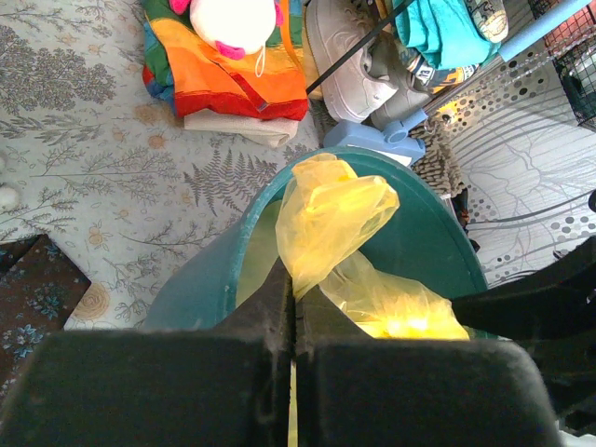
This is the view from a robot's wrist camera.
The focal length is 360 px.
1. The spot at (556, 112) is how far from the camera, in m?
0.736 metres
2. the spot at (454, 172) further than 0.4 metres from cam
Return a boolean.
true
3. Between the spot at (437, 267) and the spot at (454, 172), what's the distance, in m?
0.536 metres
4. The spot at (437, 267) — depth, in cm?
32.3 centimetres
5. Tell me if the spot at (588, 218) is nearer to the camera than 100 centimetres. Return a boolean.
true
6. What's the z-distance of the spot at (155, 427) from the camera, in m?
0.030 metres
